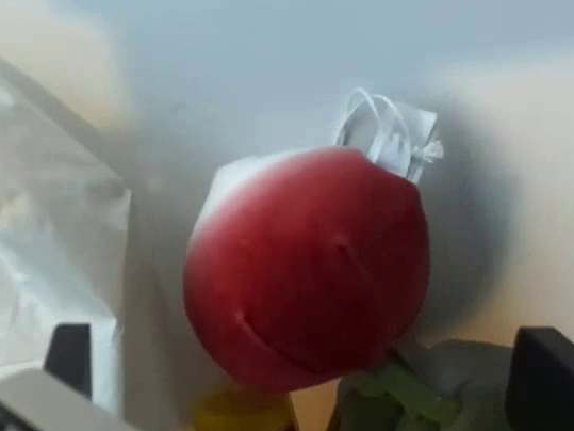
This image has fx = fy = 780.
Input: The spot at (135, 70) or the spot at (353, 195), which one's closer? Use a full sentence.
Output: Of the spot at (353, 195) and the spot at (135, 70), the shallower in depth is the spot at (353, 195).
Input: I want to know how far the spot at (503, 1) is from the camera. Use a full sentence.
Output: Seen from the camera, the spot at (503, 1) lies at a depth of 278 mm.
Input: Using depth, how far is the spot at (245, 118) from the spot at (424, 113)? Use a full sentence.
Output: From the spot at (245, 118) to the spot at (424, 113) it is 62 mm.
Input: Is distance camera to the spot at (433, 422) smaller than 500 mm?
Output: yep
